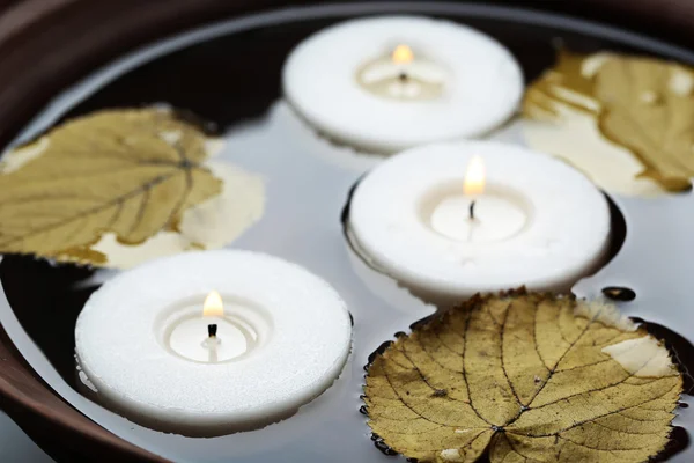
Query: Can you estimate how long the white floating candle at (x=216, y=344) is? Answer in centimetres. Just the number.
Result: 6.9
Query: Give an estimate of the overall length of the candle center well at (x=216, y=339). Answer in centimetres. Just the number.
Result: 3.0
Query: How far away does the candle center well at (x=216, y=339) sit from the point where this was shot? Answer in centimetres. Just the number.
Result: 42.6
